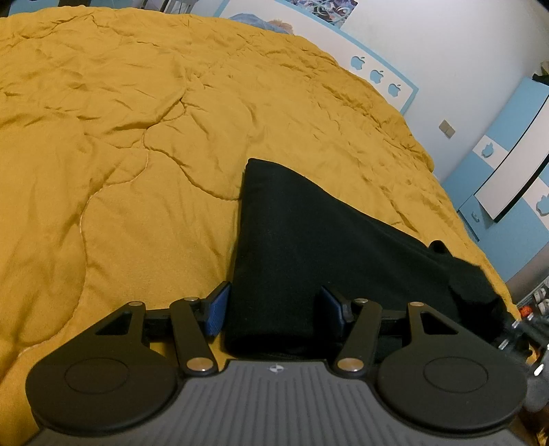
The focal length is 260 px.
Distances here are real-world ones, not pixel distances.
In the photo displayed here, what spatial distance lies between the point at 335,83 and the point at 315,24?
2.355ft

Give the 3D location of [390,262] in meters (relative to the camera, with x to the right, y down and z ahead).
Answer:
(0.102, 0.025, 0.220)

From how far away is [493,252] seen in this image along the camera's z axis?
52.00 inches

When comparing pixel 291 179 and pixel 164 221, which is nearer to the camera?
pixel 164 221

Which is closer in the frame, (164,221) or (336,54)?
(164,221)

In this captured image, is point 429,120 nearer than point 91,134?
No

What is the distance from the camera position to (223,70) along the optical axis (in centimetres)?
46.2

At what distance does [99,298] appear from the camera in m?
0.10

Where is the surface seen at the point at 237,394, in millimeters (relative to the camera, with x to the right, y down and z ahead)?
(-10, 39, 54)

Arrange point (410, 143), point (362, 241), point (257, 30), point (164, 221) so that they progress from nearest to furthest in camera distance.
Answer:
point (164, 221) < point (362, 241) < point (257, 30) < point (410, 143)

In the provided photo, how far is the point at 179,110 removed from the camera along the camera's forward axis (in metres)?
0.25

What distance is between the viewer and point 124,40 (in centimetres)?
31.0

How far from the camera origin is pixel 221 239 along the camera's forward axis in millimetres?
177

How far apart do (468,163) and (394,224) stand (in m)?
2.17

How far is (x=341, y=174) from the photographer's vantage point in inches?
14.11

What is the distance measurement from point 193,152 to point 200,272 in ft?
0.40

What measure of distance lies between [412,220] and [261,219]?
324mm

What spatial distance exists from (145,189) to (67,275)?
0.08 metres

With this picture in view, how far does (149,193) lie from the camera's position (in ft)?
0.52

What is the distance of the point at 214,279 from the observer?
15.6cm

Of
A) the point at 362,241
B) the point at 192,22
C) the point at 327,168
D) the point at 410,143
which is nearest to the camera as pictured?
the point at 362,241

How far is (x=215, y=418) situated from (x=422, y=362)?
0.184ft

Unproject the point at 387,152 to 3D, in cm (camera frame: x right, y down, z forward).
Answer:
(34.3, -26.4, 73.6)
